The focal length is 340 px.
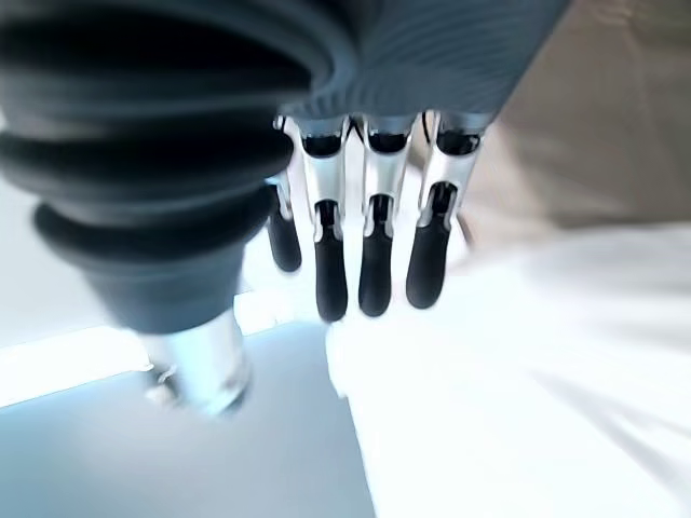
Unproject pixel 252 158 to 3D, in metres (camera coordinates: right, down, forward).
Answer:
(-0.017, -0.026, 0.075)

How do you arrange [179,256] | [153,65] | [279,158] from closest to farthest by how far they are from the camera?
[153,65] < [279,158] < [179,256]

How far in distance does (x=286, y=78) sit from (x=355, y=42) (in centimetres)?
1.4

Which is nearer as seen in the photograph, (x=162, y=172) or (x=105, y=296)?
(x=162, y=172)

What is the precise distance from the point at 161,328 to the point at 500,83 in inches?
6.29

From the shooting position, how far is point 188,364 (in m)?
0.196

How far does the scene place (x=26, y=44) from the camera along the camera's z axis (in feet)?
0.164

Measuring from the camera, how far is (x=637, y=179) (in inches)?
12.44

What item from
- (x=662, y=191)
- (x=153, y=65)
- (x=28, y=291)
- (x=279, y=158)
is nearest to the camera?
(x=153, y=65)

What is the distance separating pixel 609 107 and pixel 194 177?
1.362ft

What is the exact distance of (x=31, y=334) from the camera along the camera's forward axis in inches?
48.29

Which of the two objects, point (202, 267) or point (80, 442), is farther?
point (80, 442)

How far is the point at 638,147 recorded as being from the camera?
314 millimetres

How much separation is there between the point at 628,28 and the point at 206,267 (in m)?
0.423

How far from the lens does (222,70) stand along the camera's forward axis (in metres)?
0.057

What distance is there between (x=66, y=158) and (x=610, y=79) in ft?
1.437

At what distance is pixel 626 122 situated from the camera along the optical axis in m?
0.319

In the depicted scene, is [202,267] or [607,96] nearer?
[202,267]

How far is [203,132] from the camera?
0.072 metres

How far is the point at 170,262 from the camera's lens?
0.378ft

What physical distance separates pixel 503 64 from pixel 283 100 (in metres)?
0.047

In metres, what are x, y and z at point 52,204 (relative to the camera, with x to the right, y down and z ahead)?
(-0.082, -0.021, 0.101)

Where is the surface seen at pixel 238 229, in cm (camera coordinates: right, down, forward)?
(-3.2, -1.6, 11.8)
